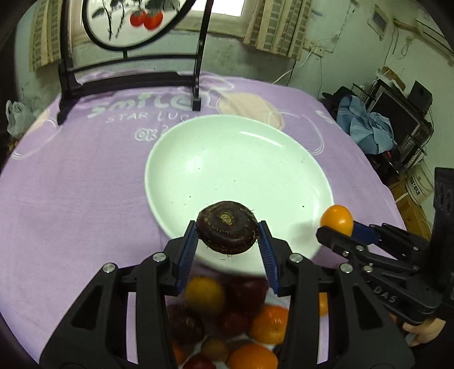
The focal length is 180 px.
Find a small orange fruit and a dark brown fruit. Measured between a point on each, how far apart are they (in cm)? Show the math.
Small orange fruit: at (270, 323), depth ≈ 11.0 cm
Dark brown fruit: at (227, 228), depth ≈ 10.5 cm
Difference across the image ≈ 10.2 cm
Depth difference = 11.0 - 10.5 = 0.5 cm
Distance = √(difference across the image² + depth difference²) = √(10.2² + 0.5²) = 10.2 cm
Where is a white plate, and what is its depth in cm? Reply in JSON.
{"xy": [210, 159], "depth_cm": 25.2}
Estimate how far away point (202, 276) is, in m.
0.134
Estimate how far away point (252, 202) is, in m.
0.220
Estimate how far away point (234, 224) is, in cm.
10.8
